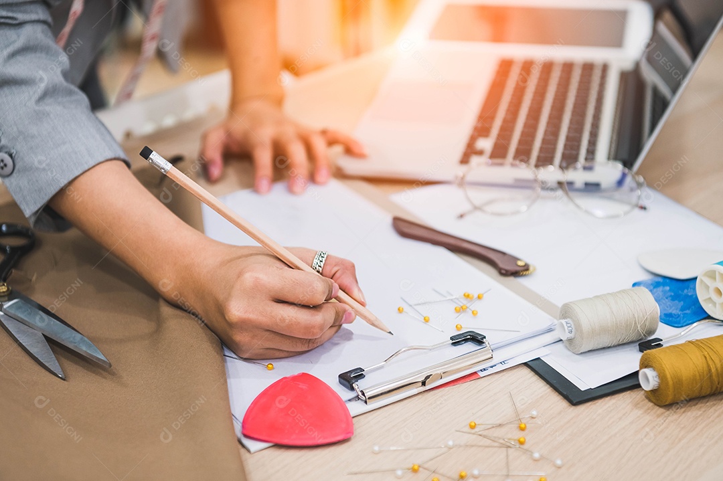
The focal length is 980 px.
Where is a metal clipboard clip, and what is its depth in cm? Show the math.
Location: (421, 374)
Endpoints: (347, 389), (490, 346)
Size in the image = √((490 − 347)² + (389 − 346)²) = 149 px
Real size ≈ 8.6 cm
Distance from the camera = focal length × real size / size in the image = 980 × 8.6 / 149 = 56.6 cm
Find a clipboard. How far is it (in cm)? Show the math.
Location: (577, 391)
Endpoints: (525, 364), (638, 387)
Size in the image = √((638 − 525)² + (387 − 364)²) = 115 px
Real size ≈ 6.6 cm
Distance from the camera = focal length × real size / size in the image = 980 × 6.6 / 115 = 56.2 cm
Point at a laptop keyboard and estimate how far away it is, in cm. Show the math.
Location: (539, 114)
Endpoints: (467, 144), (604, 85)
Size in the image = √((604 − 467)² + (144 − 85)²) = 149 px
Real size ≈ 12.7 cm
Distance from the camera = focal length × real size / size in the image = 980 × 12.7 / 149 = 83.5 cm
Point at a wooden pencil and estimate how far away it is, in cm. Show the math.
Location: (251, 230)
Endpoints: (142, 150), (389, 332)
Size in the image = √((389 − 142)² + (332 − 150)²) = 307 px
Real size ≈ 18.4 cm
Distance from the camera = focal length × real size / size in the image = 980 × 18.4 / 307 = 58.7 cm
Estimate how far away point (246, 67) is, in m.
0.887
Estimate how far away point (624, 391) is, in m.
0.564
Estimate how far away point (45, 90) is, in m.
0.632
